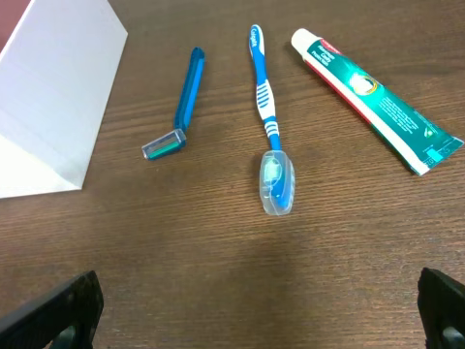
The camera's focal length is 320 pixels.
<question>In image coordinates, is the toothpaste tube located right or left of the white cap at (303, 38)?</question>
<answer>right</answer>
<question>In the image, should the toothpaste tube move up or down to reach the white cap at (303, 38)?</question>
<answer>up</answer>
